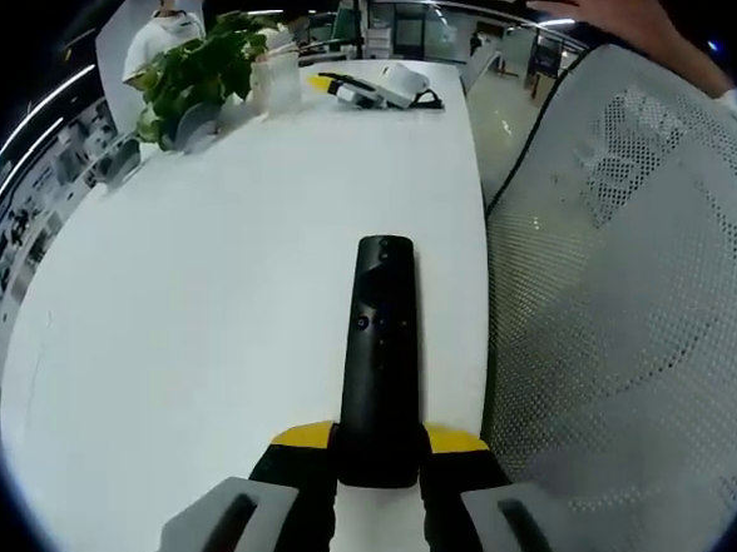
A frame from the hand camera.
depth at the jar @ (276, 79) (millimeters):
361
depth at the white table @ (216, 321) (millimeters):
160
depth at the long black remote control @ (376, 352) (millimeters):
118
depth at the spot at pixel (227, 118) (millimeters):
476
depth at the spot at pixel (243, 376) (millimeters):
137
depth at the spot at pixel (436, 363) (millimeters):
134
